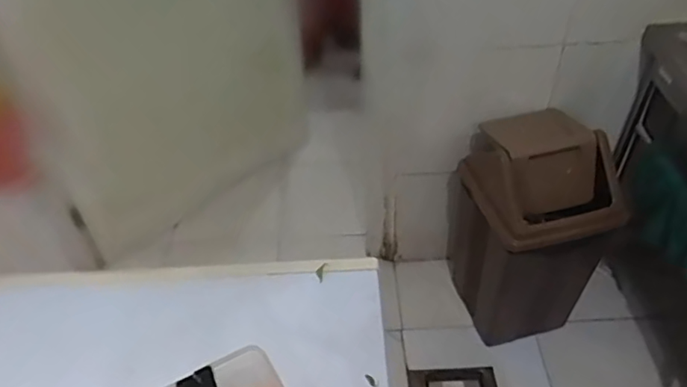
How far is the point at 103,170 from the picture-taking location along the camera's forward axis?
237.3 cm

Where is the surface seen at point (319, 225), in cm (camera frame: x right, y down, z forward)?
(-8.4, 11.3, 201.1)

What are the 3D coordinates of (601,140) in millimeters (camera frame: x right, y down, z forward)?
(599, -122, 1312)

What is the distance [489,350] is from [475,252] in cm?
33.1

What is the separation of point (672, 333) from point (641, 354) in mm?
103

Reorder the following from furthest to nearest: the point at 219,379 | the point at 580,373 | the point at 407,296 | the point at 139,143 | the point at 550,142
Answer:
the point at 139,143
the point at 407,296
the point at 580,373
the point at 550,142
the point at 219,379

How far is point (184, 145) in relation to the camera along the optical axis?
7.835ft

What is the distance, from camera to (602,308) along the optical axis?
1.723 m

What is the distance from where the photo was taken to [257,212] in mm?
2380

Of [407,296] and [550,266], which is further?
[407,296]

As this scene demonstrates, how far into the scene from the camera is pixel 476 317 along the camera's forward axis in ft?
5.213

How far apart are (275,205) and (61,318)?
1559mm

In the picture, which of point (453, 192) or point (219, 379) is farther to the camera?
point (453, 192)

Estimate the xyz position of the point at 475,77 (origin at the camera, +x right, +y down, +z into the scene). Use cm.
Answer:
(35.2, -31.0, 151.0)

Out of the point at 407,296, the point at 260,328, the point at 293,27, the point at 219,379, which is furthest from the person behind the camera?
the point at 293,27

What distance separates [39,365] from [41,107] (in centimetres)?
150.0

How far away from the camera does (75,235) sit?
2364 millimetres

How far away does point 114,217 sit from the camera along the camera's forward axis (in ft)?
8.208

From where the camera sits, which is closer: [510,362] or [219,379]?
[219,379]

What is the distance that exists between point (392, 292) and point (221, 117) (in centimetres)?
101.4

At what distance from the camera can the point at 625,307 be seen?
173.9 cm

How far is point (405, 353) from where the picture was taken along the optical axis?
1.662 metres

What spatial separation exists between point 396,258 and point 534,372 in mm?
545
